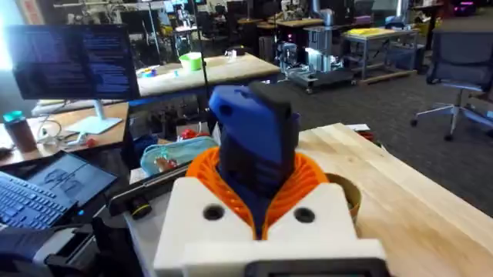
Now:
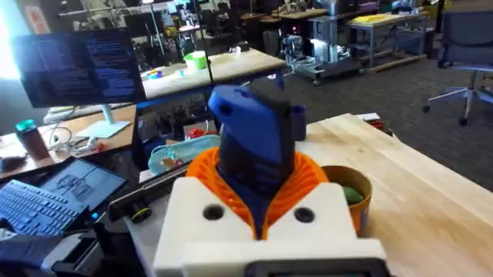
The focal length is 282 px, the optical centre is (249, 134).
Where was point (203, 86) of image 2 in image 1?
[197, 87]
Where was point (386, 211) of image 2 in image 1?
[373, 221]
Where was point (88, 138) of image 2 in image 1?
[79, 133]
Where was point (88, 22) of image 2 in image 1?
[82, 16]
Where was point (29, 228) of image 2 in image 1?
[15, 222]
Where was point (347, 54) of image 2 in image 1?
[340, 64]
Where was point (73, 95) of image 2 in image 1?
[65, 88]
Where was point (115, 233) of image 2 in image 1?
[113, 228]
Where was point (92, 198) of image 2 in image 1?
[82, 193]
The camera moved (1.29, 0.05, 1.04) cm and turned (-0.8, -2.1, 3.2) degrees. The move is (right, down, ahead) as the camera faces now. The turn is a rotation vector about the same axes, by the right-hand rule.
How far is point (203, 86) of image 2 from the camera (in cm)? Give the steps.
In image 1: (197, 87)
Lens distortion: small
Corrected for the turn = (197, 87) rotated by (0.8, 2.1, -3.2) degrees = (205, 86)
Shift in x = 205 − 203 = 2 px, too small to triangulate
Depth ≈ 204.0 cm
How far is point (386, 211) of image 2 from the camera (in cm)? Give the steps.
In image 1: (373, 221)
Lens distortion: small
Corrected for the turn = (373, 221) rotated by (0.8, 2.1, -3.2) degrees = (390, 211)
Shift in x = 390 − 386 = 4 px, too small to triangulate
Depth ≈ 61.1 cm
